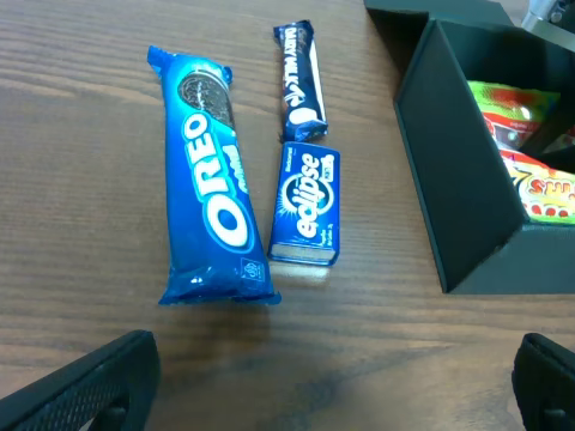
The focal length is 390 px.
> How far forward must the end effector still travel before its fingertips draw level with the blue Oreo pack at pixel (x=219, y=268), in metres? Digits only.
0.080
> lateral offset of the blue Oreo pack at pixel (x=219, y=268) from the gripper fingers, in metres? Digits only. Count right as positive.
-0.052
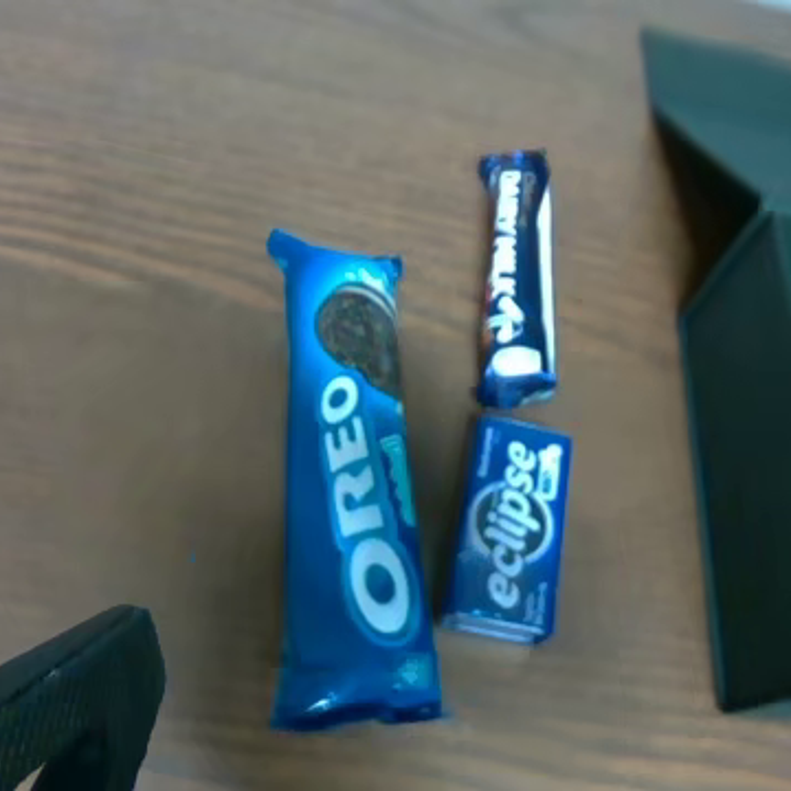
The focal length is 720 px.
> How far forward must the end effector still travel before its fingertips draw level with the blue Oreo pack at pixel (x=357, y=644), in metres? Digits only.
0.087
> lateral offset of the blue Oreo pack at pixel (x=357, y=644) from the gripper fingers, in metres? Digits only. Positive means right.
-0.037
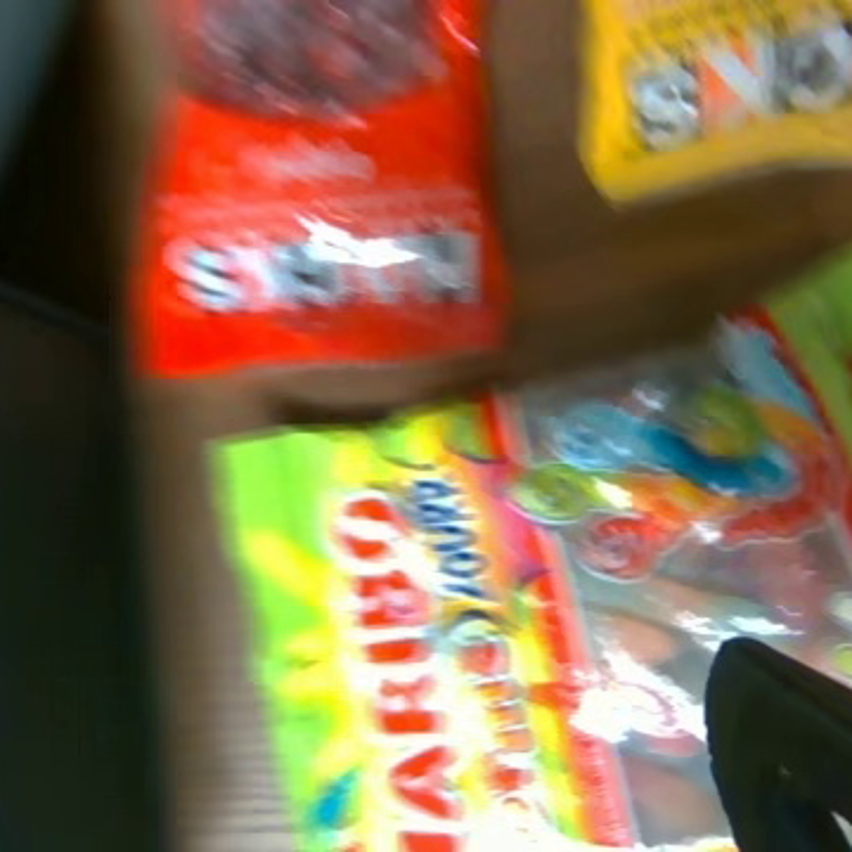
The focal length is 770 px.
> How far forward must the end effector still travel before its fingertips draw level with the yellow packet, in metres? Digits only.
0.138
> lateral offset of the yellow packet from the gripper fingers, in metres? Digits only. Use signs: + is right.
0.103
